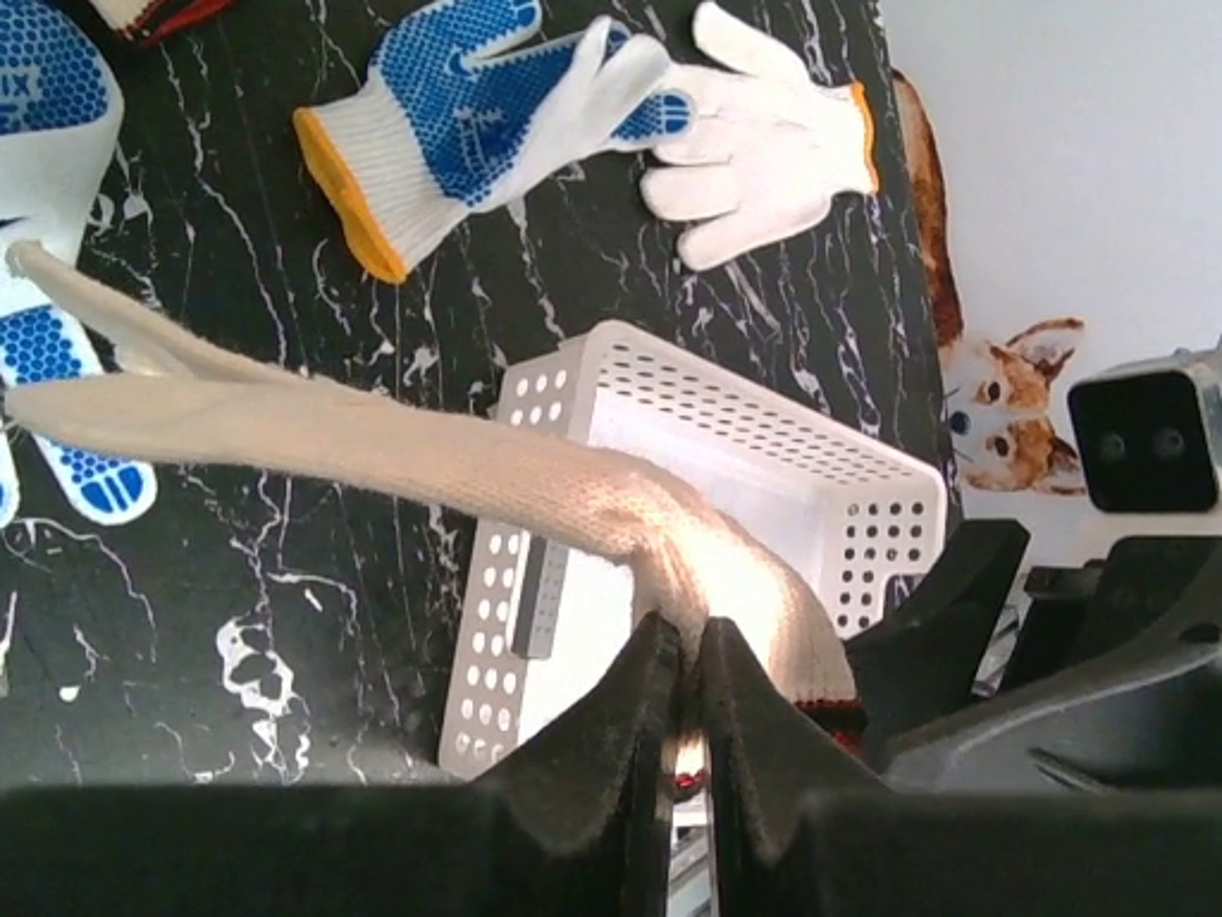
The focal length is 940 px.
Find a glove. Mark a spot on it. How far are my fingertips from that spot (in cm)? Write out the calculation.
Where the fingertips would meet: pixel (688, 632), depth ≈ 14.9 cm
Glove: pixel (454, 130), depth ≈ 42.9 cm
Forward = object depth − fingertip depth = 42.9 − 14.9 = 28.0 cm
Right of the fingertips ≈ -10.9 cm
Down from the fingertips ≈ -19.6 cm
Straight-line distance = √(forward² + right² + down²) = √(28.0² + (-10.9)² + (-19.6)²) = 35.9 cm
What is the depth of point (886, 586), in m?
0.597
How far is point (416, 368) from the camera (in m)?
0.422
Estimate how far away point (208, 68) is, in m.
0.360
